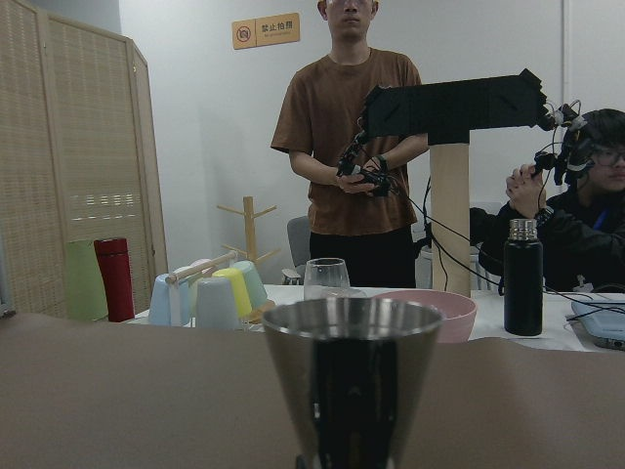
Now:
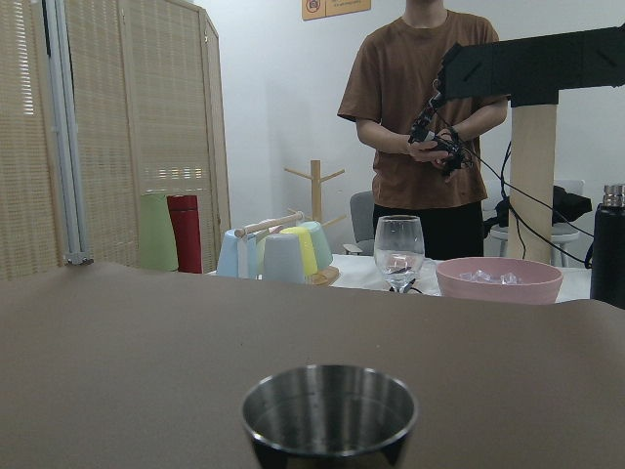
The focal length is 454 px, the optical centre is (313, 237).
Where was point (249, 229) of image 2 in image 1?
[180, 274]
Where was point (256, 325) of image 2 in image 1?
[187, 383]
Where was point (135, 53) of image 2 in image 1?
[58, 85]
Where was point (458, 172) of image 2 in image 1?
[387, 199]
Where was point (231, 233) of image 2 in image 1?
[163, 279]
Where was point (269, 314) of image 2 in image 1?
[200, 368]
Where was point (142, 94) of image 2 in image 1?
[67, 126]
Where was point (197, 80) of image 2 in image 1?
[126, 111]
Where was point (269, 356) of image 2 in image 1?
[199, 418]
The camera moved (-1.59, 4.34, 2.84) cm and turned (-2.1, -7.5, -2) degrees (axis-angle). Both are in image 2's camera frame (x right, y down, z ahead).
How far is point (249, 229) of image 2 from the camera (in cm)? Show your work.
Match in image 1: (180, 274)
Lens distortion: small
Without the rotation = (180, 274) rotated by (2.1, 7.5, 2) degrees = (242, 253)
Disparity in y = 253 - 229 = 24 px
Pixels from centre = 253 - 237 = 16 px
Depth = (focal length * move down - pixels from centre * move ahead) / disparity = (454 * 4.34 - 16 * 2.84) / 24 = (1970.36 - 45.44) / 24 = 1924.92 / 24 = 80.2 cm
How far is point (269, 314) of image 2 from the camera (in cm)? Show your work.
Match in image 1: (200, 368)
Lens distortion: small
Without the rotation = (200, 368) rotated by (2.1, 7.5, 2) degrees = (258, 344)
Disparity in y = 344 - 314 = 30 px
Pixels from centre = 344 - 237 = 107 px
Depth = (focal length * move down - pixels from centre * move ahead) / disparity = (454 * 4.34 - 107 * 2.84) / 30 = (1970.36 - 303.88) / 30 = 1666.48 / 30 = 55.5 cm
